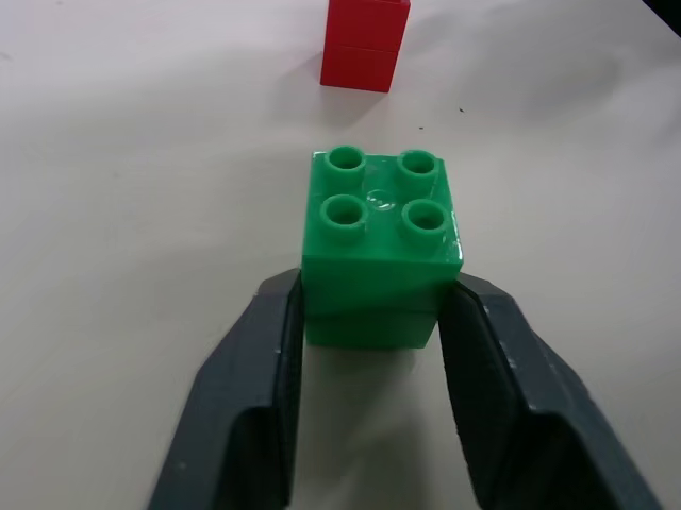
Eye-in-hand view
**In three-dimensional space, how far apart are the spot at (343, 132) and the spot at (342, 247)? Answer in cm. Number only.**
9.6

**So how far away from us is the spot at (413, 345) in this picture? Answer in cm. Number only.**
9.9

**Does the spot at (517, 318) fall at a range of less than 3 centimetres from the camera?**
No.

**how about the spot at (277, 308), is it farther than 3 centimetres from the camera**
Yes.

**What's the spatial distance between the spot at (517, 318) and the spot at (277, 308)? Answer in cm. Number only.**
4.3

**What's the distance to the spot at (342, 247) from the camera position? Answer in cm. Number only.**
8.5

**Estimate the real-world distance between the spot at (393, 282) and the spot at (538, 98). Answer in cm. Number only.**
15.4

